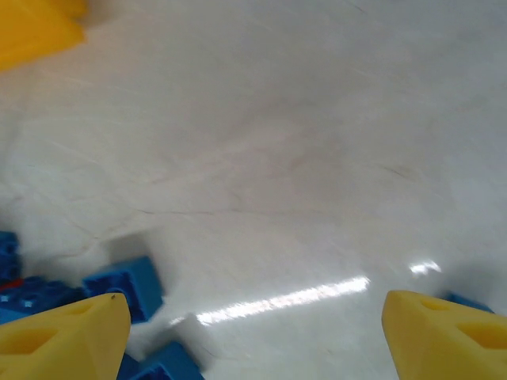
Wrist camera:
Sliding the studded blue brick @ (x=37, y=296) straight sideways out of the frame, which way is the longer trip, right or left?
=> right
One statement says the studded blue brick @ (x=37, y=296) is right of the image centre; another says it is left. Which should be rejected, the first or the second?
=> the first
